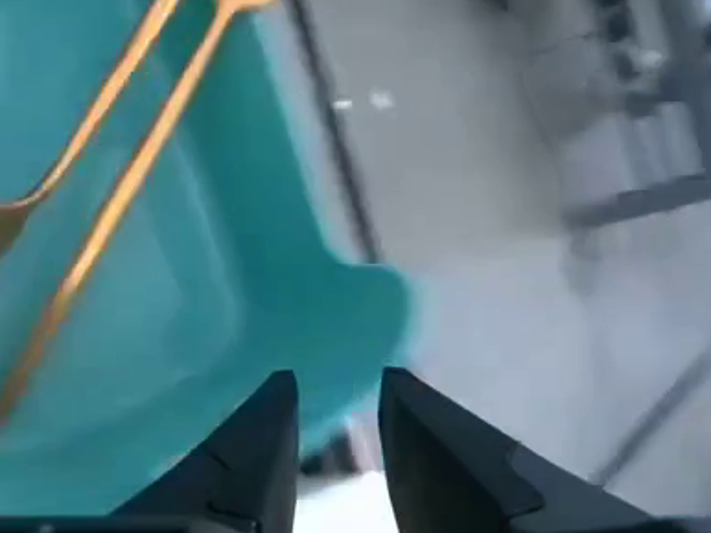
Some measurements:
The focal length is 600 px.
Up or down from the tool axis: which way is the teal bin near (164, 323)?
down
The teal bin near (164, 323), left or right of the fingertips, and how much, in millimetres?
55 to the left
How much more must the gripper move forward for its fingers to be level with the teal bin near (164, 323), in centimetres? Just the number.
10
